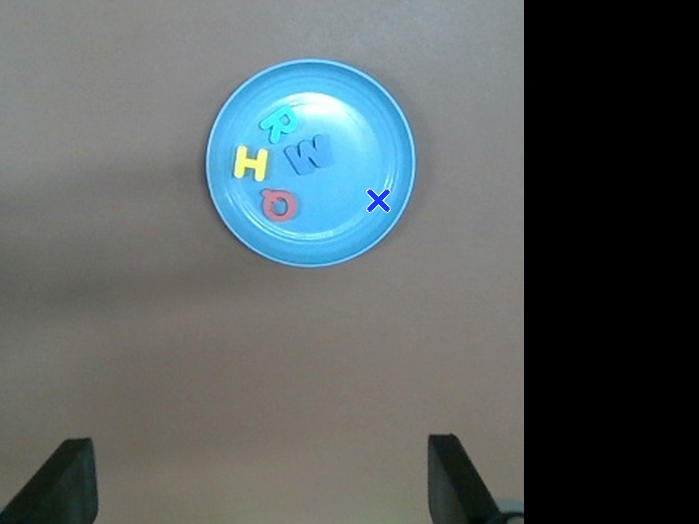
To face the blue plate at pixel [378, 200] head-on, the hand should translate 9.1 cm right and 5.1 cm up.
